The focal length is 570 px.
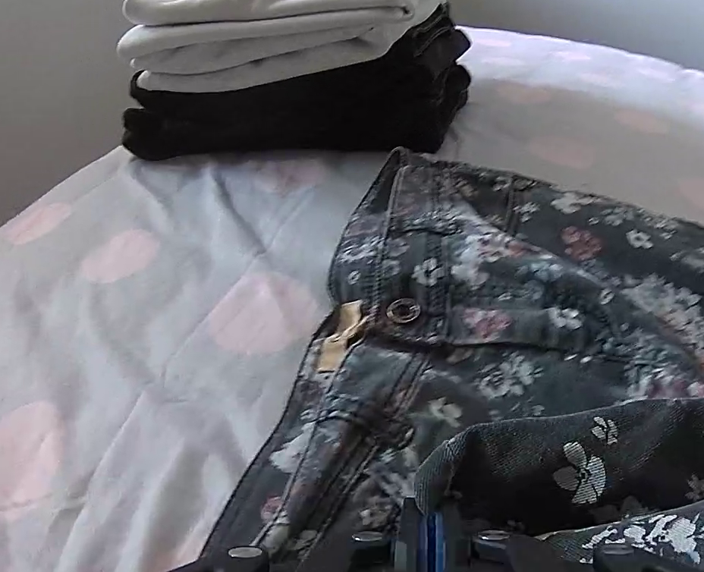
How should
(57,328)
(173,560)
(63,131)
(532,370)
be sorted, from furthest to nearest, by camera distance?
(63,131), (57,328), (532,370), (173,560)

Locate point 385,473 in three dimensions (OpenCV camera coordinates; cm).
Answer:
(1.2, 7.5, 22.1)

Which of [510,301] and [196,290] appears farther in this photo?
[196,290]

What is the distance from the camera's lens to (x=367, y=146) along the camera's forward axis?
1.703 ft

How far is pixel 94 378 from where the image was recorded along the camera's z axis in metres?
0.309

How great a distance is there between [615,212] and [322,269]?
208 mm

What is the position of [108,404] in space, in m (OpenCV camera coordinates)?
(-0.137, 0.061, 0.291)

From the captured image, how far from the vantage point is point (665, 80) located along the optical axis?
2.710 ft

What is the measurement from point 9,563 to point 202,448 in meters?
0.118

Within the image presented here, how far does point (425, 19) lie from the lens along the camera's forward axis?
0.520 m

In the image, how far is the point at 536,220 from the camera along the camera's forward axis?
37.8 cm

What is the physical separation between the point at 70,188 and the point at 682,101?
819 mm

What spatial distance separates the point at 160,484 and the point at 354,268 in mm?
162

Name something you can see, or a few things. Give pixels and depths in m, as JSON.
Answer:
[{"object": "bedsheet", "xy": [51, 341], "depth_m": 0.342}]

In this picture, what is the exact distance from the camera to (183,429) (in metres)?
0.275

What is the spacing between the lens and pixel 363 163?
1.663 feet

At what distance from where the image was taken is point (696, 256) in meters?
0.331

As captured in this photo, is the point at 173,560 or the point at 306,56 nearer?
the point at 173,560
